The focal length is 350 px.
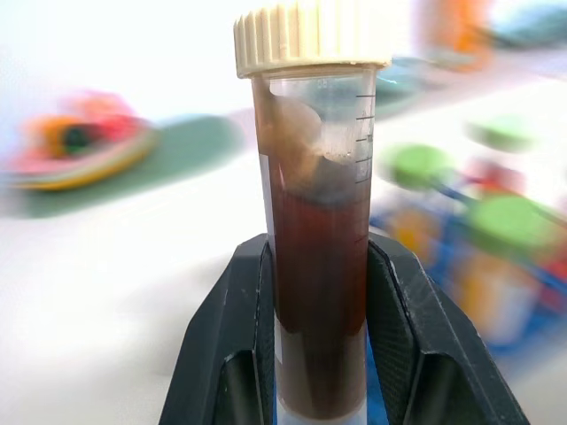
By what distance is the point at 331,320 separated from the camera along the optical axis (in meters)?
0.082

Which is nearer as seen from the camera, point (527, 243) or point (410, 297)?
point (410, 297)

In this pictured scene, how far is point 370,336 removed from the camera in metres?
0.087

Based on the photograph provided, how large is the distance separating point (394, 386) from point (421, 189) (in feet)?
0.446

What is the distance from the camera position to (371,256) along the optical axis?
8.4 cm

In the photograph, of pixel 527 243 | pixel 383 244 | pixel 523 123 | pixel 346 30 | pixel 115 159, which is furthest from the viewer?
pixel 115 159

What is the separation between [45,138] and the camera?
0.497m

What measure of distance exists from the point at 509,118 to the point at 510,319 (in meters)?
0.118

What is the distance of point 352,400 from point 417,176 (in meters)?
0.124

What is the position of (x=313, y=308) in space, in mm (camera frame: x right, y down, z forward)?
(7, 22, 81)

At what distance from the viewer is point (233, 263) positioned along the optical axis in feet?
0.263

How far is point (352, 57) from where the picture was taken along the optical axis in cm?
6.4

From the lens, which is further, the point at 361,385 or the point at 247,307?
the point at 361,385

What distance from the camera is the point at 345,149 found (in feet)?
0.233

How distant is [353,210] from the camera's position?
75mm

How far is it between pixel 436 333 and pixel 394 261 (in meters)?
0.020

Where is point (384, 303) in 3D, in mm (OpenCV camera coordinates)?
(21, 19, 74)

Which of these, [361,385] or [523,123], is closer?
[361,385]

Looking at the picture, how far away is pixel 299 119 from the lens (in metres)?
0.069

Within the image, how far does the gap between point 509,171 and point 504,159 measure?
0.011 metres

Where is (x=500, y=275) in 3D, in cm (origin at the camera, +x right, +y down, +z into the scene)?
(10.3, 3.0, 16.6)

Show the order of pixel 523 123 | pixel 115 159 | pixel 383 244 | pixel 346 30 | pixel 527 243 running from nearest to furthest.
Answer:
pixel 346 30 → pixel 383 244 → pixel 527 243 → pixel 523 123 → pixel 115 159

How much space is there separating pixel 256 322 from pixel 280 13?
56mm
